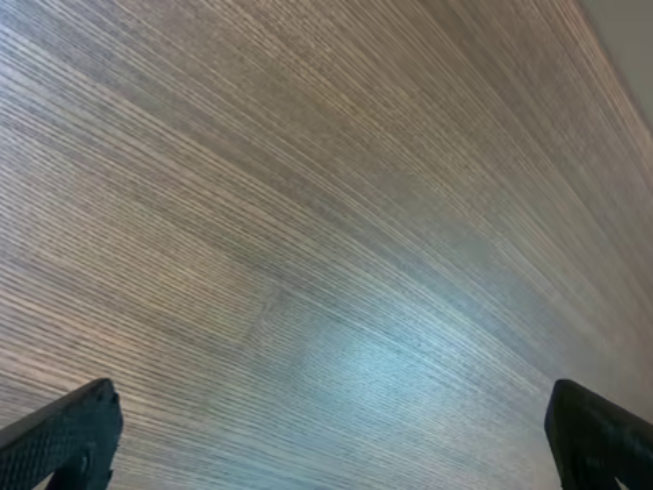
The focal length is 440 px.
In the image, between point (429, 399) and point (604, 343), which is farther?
point (604, 343)

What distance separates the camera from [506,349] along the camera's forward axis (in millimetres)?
350

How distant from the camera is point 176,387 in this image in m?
0.239

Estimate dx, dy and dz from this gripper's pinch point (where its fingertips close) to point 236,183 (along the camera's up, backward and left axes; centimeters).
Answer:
(6.6, -13.6, 4.8)

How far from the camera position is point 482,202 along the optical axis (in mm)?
308

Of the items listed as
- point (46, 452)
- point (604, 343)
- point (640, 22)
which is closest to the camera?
point (46, 452)

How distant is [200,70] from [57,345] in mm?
147

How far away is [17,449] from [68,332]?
0.536ft

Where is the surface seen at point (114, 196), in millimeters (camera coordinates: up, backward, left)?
(23, -208, 99)

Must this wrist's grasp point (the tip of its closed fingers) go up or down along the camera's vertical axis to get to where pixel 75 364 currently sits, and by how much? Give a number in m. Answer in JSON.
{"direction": "down", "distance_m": 0.024}

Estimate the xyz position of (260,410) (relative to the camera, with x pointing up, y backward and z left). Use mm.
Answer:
(-99, -264, 39)

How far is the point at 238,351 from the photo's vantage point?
0.251 metres

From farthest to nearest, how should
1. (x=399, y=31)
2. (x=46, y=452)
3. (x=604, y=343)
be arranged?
(x=604, y=343)
(x=399, y=31)
(x=46, y=452)

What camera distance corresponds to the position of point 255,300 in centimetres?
24.9

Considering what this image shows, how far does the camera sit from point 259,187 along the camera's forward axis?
0.778 feet

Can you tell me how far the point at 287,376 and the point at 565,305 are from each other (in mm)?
253

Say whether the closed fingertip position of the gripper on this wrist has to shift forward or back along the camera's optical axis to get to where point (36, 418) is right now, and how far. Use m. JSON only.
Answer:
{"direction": "back", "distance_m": 0.020}

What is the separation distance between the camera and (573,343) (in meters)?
0.388

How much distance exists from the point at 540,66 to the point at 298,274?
22.6cm

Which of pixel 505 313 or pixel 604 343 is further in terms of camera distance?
pixel 604 343

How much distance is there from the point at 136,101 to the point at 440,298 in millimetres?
223

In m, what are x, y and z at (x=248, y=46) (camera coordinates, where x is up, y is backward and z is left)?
(0.099, -0.221, 0.039)

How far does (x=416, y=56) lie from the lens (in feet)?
0.862

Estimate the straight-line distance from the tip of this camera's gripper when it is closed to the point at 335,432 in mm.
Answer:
216

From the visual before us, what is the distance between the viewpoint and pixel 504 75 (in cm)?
29.4

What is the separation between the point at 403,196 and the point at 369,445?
17.4 cm

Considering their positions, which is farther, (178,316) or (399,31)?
(399,31)
